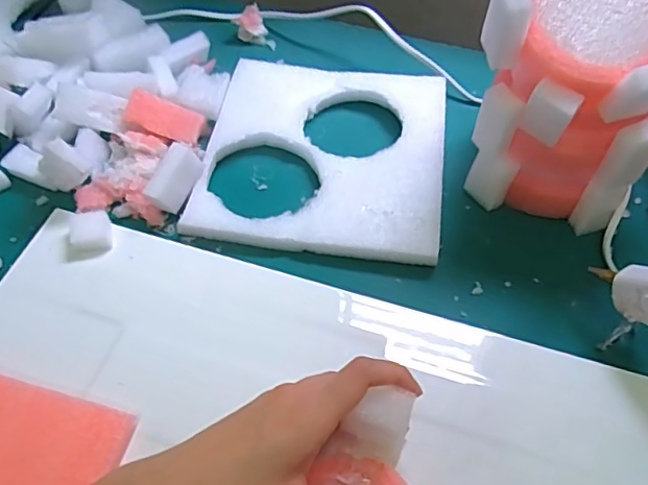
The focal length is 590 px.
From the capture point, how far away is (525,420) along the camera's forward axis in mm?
325

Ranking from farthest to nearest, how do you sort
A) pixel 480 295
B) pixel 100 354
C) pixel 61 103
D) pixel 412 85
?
pixel 412 85 → pixel 61 103 → pixel 480 295 → pixel 100 354

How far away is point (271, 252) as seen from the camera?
0.410 m

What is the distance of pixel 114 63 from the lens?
49.2 cm

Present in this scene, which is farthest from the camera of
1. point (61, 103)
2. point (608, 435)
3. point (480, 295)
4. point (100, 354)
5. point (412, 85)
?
point (412, 85)

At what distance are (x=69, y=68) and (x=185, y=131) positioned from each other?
115 mm

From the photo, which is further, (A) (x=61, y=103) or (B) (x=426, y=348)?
(A) (x=61, y=103)

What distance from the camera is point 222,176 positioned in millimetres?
445

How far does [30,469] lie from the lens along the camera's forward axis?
295 millimetres

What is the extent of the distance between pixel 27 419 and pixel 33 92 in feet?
0.825

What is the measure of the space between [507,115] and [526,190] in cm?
6.9

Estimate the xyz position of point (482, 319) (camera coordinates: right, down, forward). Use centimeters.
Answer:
(10.3, 5.0, 37.9)

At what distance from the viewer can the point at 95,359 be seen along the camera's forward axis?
348 millimetres

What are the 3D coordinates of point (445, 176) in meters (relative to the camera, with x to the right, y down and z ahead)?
(0.091, -0.049, 0.445)

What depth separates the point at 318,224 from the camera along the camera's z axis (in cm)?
40.3

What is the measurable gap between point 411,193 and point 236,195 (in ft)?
0.411

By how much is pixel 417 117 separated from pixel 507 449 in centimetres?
25.6

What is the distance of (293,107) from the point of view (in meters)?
0.473

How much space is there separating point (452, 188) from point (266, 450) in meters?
0.256

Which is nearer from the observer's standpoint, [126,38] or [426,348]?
[426,348]

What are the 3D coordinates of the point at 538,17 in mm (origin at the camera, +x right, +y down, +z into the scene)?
(124, -129, 344)

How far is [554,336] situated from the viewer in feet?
1.221
